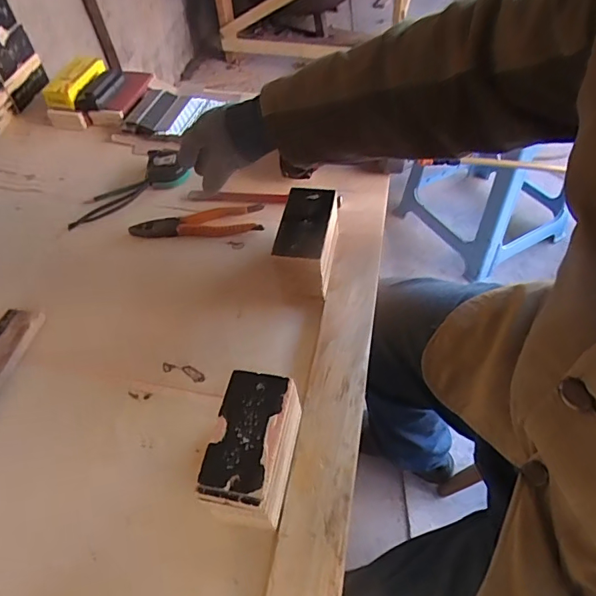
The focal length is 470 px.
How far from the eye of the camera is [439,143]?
0.478 m

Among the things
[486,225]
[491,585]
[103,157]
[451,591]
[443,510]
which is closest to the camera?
[491,585]

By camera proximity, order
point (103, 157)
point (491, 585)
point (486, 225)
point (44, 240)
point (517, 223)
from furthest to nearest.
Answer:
1. point (517, 223)
2. point (486, 225)
3. point (103, 157)
4. point (44, 240)
5. point (491, 585)

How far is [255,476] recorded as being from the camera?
1.264ft

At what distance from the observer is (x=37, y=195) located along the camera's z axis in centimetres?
74.2

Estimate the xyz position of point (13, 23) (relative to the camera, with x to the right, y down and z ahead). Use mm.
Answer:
(-469, -452, 772)

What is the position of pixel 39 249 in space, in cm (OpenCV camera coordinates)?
(-37.2, -7.0, 67.5)

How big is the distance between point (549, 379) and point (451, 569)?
270 millimetres

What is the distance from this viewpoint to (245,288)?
62.7 cm

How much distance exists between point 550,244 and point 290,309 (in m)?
1.100

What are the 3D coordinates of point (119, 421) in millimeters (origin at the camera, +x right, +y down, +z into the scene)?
(-196, 135, 515)

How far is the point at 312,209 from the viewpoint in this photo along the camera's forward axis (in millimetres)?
576

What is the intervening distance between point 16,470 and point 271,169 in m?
0.506

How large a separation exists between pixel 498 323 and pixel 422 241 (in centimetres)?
94.3

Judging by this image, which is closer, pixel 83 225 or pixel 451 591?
pixel 451 591

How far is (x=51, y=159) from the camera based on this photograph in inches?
30.43

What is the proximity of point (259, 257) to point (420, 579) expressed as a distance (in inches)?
16.63

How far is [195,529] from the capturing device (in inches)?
17.33

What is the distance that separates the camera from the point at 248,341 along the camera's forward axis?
582 mm

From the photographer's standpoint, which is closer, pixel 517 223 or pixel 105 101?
pixel 105 101

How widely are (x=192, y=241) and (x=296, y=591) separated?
1.502ft

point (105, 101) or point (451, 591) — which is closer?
point (451, 591)

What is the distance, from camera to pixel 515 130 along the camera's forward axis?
0.437 m
